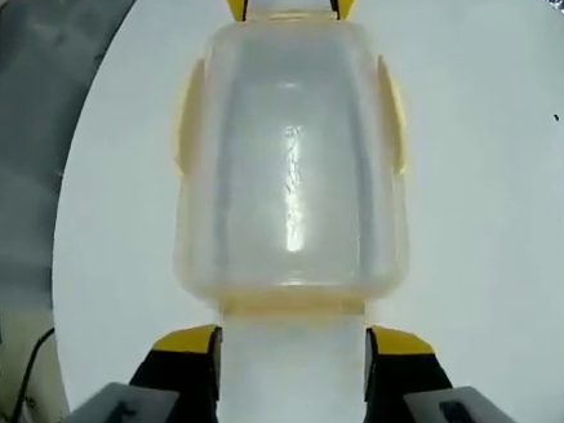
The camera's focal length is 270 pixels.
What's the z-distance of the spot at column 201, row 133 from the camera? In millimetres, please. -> around 211 millimetres
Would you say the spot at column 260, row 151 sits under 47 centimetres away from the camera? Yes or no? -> yes
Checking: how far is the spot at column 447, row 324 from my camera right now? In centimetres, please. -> around 16.7 centimetres
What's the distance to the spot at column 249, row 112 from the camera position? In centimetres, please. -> around 21.3 centimetres
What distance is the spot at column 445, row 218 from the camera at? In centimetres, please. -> around 18.5 centimetres
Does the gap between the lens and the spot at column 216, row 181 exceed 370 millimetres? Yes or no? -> no
